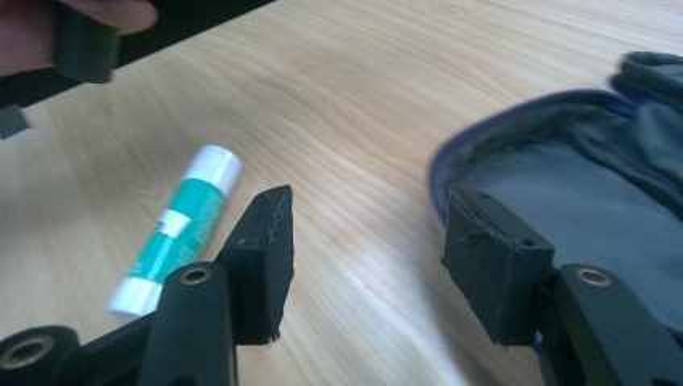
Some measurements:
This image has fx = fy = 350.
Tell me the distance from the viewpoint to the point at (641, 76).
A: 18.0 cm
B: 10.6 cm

A: 18.0 cm

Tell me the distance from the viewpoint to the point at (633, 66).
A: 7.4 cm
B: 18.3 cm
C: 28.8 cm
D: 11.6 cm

B: 18.3 cm

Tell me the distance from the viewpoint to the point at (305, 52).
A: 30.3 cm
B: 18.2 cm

A: 30.3 cm

